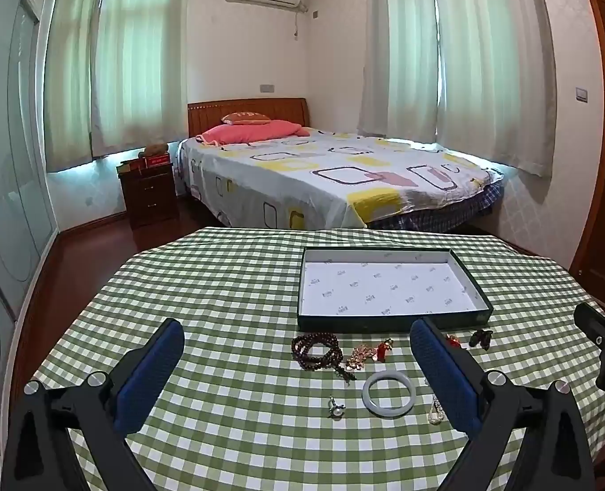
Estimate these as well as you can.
1. How long would a straight line from the spot at (154,450) to the spot at (406,39) be, in m?
2.486 m
2. How long would a straight line from the spot at (255,294) to the spot at (95,132) be, in m?
2.226 m
3. How long would a straight line from the spot at (106,328) to the spot at (312,394) be, in m?
0.369 m
4. Say the depth of the spot at (95,132). Use m.
1.635 m
5. Depth-wise, the spot at (280,221) or the spot at (106,328): which comes first?
The spot at (106,328)
